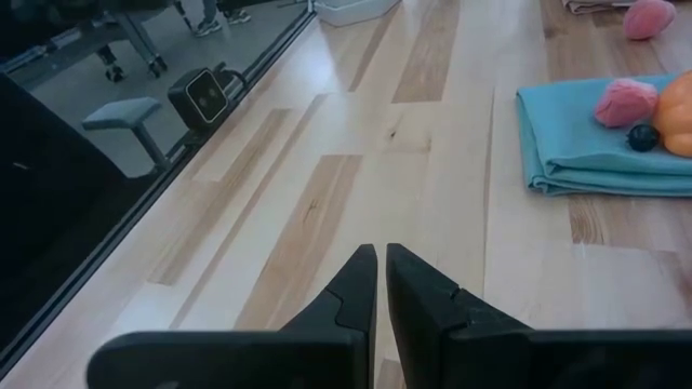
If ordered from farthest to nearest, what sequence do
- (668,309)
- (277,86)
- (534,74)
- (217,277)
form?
(277,86)
(534,74)
(217,277)
(668,309)

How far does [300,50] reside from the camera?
48.5 cm

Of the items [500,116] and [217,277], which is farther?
[500,116]

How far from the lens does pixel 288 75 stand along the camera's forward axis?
43.5cm

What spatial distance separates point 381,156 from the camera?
0.916ft

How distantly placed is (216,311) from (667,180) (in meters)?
0.27

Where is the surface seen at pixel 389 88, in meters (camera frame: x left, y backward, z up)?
(-0.043, -0.351, 0.109)

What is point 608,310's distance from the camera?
0.530 feet

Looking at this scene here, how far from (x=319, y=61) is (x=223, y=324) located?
1.119ft

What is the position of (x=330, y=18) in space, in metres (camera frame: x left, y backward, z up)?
(0.023, -0.506, 0.257)

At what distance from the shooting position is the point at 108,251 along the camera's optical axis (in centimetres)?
28.2

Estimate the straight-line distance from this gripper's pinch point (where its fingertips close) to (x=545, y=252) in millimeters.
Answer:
126

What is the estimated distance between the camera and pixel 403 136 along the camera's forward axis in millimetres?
290

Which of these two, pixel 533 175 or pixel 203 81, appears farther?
pixel 203 81

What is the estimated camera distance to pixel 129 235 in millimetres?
290

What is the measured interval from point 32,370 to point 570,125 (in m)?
0.38

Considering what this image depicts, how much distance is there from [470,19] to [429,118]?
20.3 centimetres

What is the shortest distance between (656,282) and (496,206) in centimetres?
8.3

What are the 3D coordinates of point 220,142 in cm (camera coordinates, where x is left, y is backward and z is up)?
(12.9, -36.0, 5.6)

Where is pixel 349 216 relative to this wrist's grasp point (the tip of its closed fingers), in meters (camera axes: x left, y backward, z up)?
(0.008, -0.133, 0.005)

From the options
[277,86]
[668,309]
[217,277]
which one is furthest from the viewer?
[277,86]

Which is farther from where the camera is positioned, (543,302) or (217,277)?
(217,277)

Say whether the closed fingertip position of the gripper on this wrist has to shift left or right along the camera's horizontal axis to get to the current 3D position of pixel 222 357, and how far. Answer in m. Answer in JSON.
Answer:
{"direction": "left", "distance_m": 0.023}

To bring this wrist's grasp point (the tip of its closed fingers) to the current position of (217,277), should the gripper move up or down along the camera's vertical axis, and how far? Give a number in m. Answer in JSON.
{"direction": "down", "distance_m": 0.035}

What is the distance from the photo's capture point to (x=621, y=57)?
0.954ft

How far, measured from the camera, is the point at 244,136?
355 mm

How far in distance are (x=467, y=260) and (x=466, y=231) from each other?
0.02m
